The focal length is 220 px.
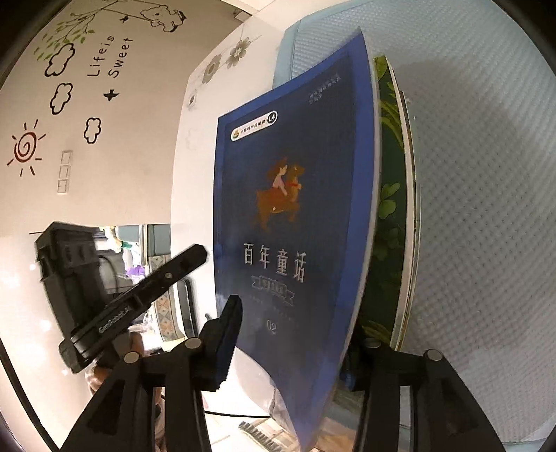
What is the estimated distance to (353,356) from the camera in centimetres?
7.4

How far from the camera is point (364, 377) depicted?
0.197ft

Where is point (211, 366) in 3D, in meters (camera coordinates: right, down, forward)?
(-0.025, 0.051, 0.063)

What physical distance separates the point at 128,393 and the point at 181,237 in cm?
43.5

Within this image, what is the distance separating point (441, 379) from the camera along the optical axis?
0.043 metres

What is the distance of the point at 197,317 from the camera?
0.393 metres

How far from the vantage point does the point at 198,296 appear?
0.383 metres

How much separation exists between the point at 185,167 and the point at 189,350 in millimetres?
443

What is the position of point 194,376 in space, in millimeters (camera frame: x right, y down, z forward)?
(-30, 52, 58)

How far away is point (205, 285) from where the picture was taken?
35.9 cm

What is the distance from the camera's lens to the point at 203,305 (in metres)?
0.370

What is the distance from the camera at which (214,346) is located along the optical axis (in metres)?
0.074

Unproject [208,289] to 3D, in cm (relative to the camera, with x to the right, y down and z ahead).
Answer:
(-12.4, 10.9, 35.3)

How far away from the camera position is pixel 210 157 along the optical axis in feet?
1.165
